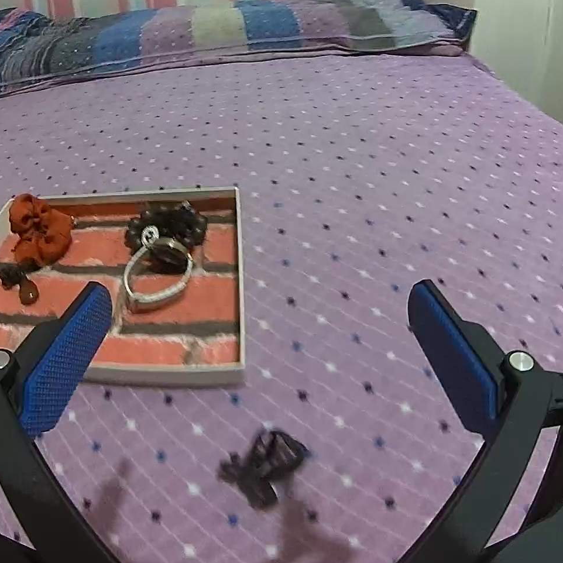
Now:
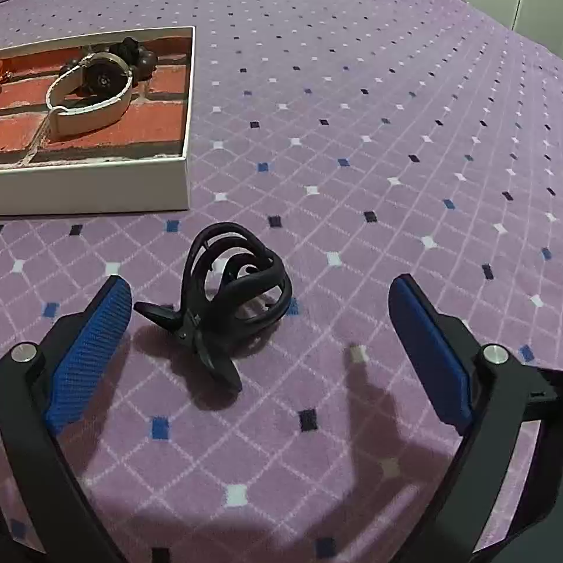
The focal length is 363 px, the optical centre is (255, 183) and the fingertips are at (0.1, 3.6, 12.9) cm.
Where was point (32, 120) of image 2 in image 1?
[109, 285]
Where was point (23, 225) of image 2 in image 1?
[127, 392]
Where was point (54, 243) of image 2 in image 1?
[154, 409]
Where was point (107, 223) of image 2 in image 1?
[189, 395]
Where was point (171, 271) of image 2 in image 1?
[238, 433]
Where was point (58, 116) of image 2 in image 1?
[137, 302]
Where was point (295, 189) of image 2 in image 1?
[320, 366]
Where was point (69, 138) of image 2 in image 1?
[146, 312]
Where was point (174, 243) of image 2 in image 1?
[238, 413]
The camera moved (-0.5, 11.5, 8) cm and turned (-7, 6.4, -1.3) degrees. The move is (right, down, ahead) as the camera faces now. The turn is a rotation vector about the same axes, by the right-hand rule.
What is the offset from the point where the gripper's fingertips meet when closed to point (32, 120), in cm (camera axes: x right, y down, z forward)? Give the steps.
Match in image 1: (109, 285)
Lens distortion: too large to triangulate
Depth ≈ 26.0 cm
Right of the camera ≈ -18.8 cm
Down from the camera ≈ -5.3 cm
Offset = (right, down, depth) − fingertips = (-18.8, -5.3, 26.0) − (0.1, 3.6, 12.9) = (-18.9, -8.9, 13.1) cm
Between the fingers? no
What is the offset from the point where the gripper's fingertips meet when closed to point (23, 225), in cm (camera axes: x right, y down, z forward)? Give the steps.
Match in image 1: (127, 392)
Lens distortion: too large to triangulate
Depth ≈ 17.2 cm
Right of the camera ≈ -13.0 cm
Down from the camera ≈ 2.4 cm
Offset = (right, down, depth) − fingertips = (-13.0, 2.4, 17.2) − (0.1, 3.6, 12.9) = (-13.1, -1.2, 4.3) cm
Between the fingers? no
